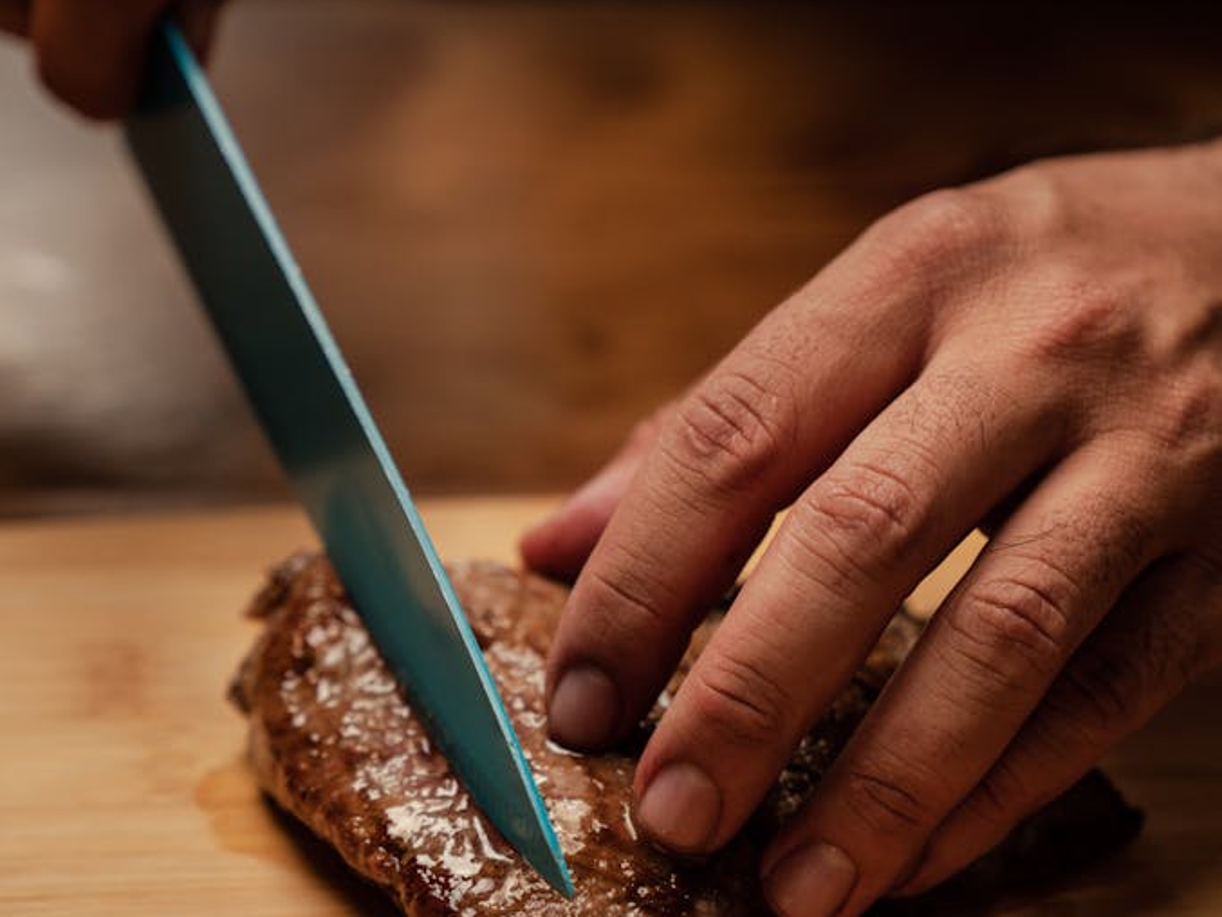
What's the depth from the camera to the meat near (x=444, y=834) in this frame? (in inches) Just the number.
15.8
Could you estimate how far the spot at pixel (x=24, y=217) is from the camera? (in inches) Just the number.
24.2
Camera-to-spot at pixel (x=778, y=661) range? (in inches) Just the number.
15.1
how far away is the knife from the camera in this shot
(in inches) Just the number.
17.6
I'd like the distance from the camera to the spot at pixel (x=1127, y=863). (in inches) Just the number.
16.5
